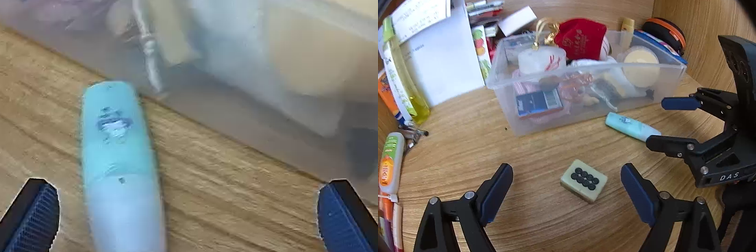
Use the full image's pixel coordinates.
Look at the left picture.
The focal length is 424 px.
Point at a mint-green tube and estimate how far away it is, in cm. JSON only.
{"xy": [121, 173], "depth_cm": 13.2}
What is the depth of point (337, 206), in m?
0.10
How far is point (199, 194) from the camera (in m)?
0.14
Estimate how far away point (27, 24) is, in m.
0.18
